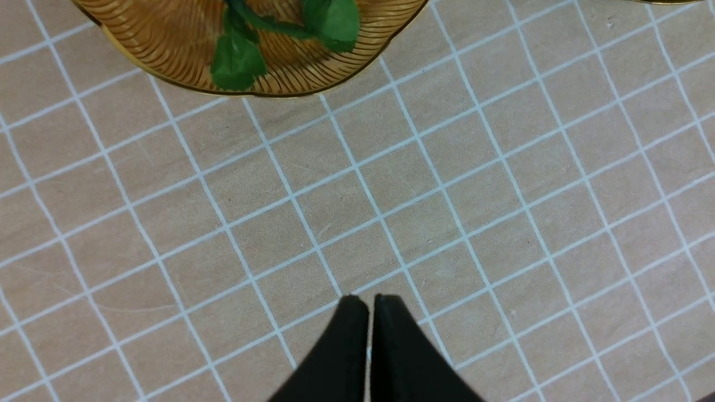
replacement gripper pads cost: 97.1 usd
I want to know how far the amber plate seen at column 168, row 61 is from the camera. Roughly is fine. 31 cm.
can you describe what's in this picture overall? it's a view looking down at a beige surface covered with a grid of pale lines. a ribbed, golden see-through dish with something green and leafy in it is cut off by the top edge, and a bit of another gold-rimmed item shows at the top right. dark gripper fingers poke in from the bottom.
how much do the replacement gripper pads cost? 97.1 usd
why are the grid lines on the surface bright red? they aren't red, they're a pale whitish blue.
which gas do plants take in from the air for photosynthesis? carbon dioxide
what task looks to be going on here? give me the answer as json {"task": "unclear, possibly moving the green leafy item into or out of the golden dish", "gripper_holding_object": false}
